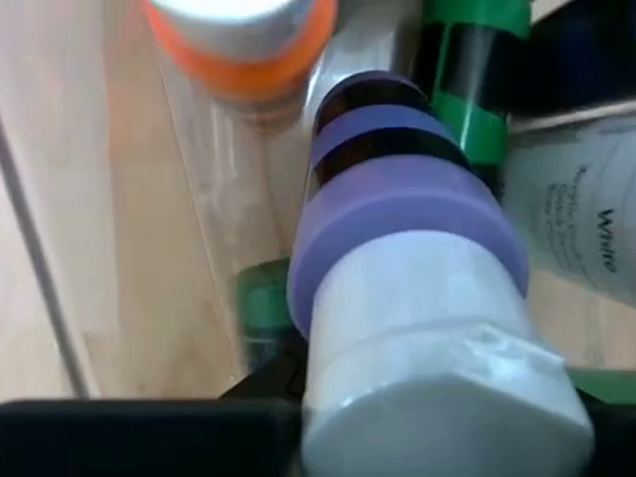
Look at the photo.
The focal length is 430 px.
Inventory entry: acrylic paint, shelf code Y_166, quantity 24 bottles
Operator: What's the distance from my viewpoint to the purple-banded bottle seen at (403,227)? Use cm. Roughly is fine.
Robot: 7 cm.
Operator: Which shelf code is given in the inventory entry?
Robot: Y_166
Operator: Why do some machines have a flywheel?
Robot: A flywheel stores rotational energy and helps keep the machine's speed steady.
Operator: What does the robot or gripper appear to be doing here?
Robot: Probably picking up or placing a bottle-like item
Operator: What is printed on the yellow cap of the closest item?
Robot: The closest item's end is white, not yellow.
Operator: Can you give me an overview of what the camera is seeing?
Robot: Several bottle-like or tube-like items with colored bands sit close together over a pale, wood-toned surface. The nearest one is white with purple and black bands, and others around it have orange or green parts. The picture is rather blurry, and dark parts show along the bottom edge.
